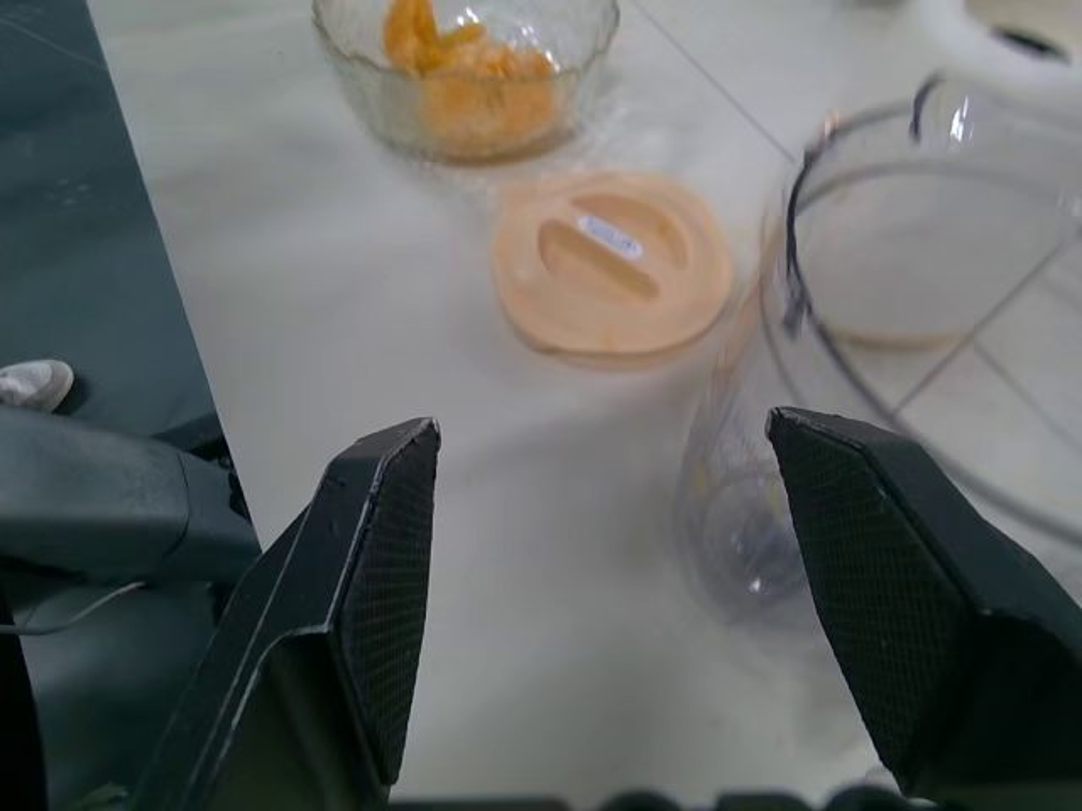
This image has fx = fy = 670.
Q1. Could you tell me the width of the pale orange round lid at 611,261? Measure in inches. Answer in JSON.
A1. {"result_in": 4.9}

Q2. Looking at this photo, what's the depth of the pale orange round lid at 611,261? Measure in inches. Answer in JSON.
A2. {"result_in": 13.3}

